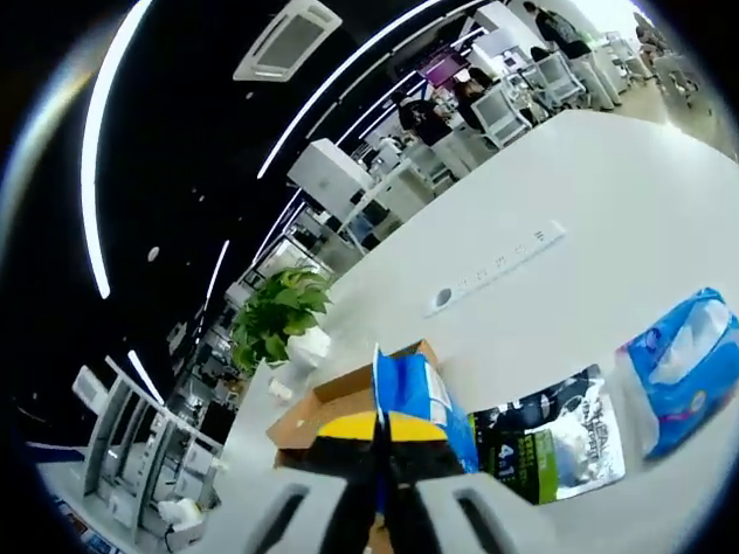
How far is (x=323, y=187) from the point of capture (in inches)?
213.85

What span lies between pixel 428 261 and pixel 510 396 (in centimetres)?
42.9

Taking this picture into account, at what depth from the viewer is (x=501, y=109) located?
67.00 inches

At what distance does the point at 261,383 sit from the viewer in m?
1.213

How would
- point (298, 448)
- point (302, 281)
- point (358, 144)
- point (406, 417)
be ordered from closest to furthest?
point (406, 417) < point (298, 448) < point (302, 281) < point (358, 144)

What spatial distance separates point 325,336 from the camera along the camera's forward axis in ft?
2.470

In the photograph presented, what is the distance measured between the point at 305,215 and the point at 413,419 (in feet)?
20.892

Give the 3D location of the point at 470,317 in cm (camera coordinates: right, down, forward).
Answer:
(15.6, 6.1, 35.5)

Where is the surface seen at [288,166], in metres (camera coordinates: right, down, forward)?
(-1.812, -2.479, 4.896)

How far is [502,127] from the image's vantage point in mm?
1801

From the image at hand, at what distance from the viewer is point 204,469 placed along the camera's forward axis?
1.259 metres

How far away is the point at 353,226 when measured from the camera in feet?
14.764

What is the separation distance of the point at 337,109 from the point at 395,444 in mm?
5909

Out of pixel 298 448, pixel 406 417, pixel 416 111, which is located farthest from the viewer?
pixel 416 111

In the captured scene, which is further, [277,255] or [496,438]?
[277,255]

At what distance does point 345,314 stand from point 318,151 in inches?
206.30

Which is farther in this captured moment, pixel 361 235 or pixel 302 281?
pixel 361 235

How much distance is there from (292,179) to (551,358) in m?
6.108

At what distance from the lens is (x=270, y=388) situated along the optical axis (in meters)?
0.698

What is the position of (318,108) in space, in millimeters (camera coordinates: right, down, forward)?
(-1022, -3324, 3929)

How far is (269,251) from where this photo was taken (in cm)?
590.8

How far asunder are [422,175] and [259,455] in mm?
3307

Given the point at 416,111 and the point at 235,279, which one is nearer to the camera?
the point at 416,111
